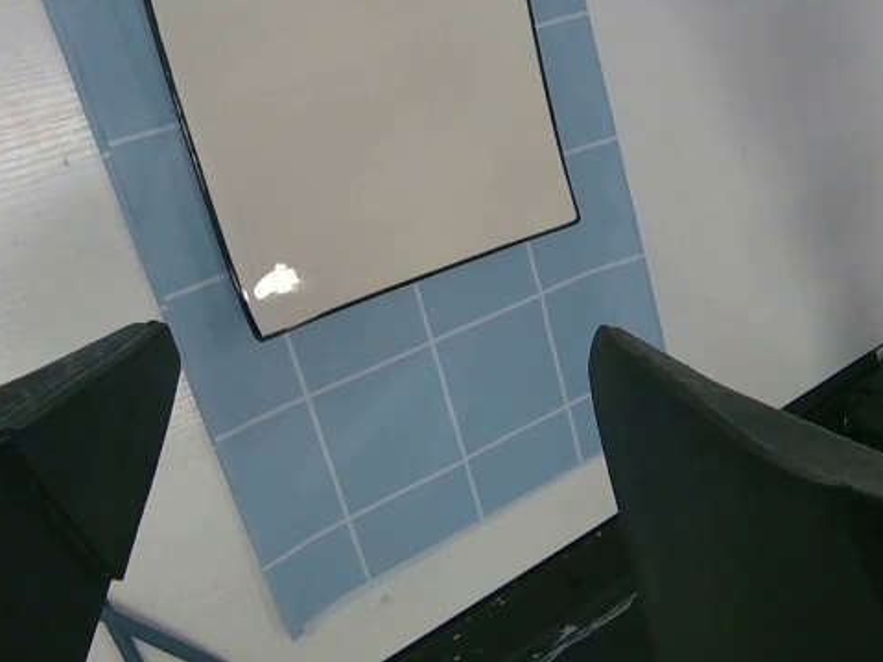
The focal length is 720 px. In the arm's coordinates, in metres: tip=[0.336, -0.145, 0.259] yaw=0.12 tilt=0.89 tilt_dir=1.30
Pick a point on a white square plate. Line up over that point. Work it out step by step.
White square plate: at (347, 41)
Going straight down, the gripper lands at: (198, 247)
Gap right in the image ≈ 0.079 m
Gap up in the image ≈ 0.109 m
Image right, in the arm's axes = (cos(yaw), sin(yaw)) = (cos(0.12), sin(0.12)) = (0.993, 0.120)
Image up, in the arm's axes = (-sin(yaw), cos(yaw)) = (-0.120, 0.993)
Move = gap right * image right + gap up * image up = 0.079 * (0.993, 0.120) + 0.109 * (-0.120, 0.993) = (0.065, 0.118) m
New position = tip + move = (0.336, -0.145) + (0.065, 0.118) = (0.401, -0.027) m
Length of the move = sqrt(0.065^2 + 0.118^2) = 0.135 m
Already lined up (within 0.02 m)? 0.135 >= 0.02, so no
